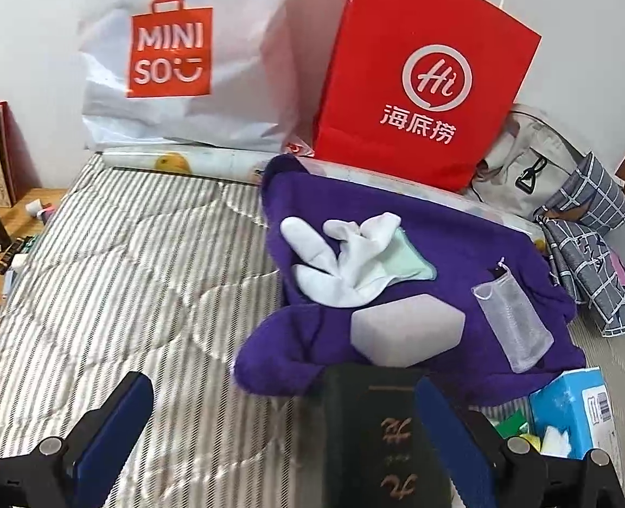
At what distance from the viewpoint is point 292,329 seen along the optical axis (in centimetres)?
21.8

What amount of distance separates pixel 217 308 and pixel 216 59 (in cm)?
22.2

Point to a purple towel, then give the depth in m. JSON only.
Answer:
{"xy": [454, 242], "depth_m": 0.372}

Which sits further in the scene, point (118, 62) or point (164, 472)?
point (118, 62)

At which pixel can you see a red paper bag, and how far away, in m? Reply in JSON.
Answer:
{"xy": [421, 95], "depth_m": 0.343}

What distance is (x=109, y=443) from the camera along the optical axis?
0.066m

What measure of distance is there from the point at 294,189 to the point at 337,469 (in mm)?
249

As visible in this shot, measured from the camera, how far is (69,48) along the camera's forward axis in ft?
1.101

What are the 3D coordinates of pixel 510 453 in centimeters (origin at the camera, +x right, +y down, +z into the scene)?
(5.1, 4.8, 6.2)

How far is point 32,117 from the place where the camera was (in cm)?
40.4

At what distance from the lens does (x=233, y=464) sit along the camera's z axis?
18.0cm

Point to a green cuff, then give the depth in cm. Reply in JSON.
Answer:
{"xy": [408, 260], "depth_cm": 32.3}

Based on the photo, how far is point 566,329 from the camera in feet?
0.984

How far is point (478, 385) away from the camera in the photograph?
0.224m

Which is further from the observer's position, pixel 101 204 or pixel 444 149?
pixel 444 149

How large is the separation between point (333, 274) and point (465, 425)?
19.5 centimetres

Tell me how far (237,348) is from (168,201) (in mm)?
174

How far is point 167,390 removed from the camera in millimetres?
200

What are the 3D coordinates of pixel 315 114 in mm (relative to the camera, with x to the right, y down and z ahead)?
(6, -183, 411)

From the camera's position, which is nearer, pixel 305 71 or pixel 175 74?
pixel 175 74

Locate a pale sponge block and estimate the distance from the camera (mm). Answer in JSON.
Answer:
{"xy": [405, 329], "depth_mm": 223}

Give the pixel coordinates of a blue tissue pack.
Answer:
[573, 410]

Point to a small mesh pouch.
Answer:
(514,323)
